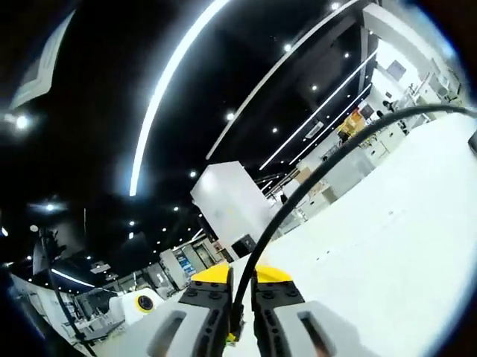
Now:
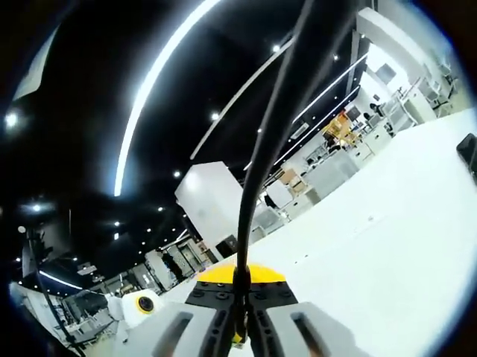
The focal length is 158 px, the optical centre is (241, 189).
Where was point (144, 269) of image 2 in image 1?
[158, 268]
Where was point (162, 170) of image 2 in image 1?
[177, 170]
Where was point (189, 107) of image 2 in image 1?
[204, 108]
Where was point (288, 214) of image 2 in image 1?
[303, 214]
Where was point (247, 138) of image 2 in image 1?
[262, 138]
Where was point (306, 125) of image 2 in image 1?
[321, 124]
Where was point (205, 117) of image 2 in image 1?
[220, 118]
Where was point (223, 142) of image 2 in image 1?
[239, 142]
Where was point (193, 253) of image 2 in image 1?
[208, 252]
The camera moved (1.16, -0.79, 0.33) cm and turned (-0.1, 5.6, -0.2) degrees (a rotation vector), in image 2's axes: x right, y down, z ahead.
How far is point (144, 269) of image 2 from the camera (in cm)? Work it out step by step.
Match in image 1: (158, 268)
Lens distortion: too large to triangulate
Depth: about 445.5 cm
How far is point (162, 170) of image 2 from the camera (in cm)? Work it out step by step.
Match in image 1: (177, 170)
Lens distortion: too large to triangulate
Depth: about 326.3 cm
